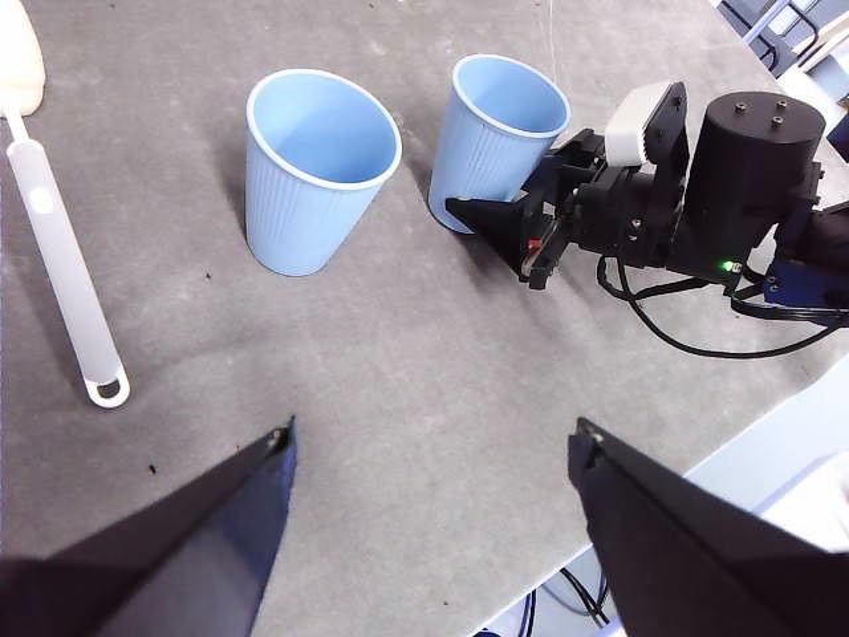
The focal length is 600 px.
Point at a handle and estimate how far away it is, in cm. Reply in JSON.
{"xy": [101, 368], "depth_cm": 31.2}
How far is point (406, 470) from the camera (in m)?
0.36
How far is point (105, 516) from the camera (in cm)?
29.0
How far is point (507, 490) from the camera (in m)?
0.38
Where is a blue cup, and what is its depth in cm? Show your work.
Position in the image: (323, 140)
Edge pixels: (321, 267), (325, 72)
Size in pixels = √((325 - 321)² + (267 - 72)²) = 195 px
Actual size ≈ 11.7 cm
Depth = focal length × actual size / size in pixels = 600 × 11.7 / 195 = 36.0 cm
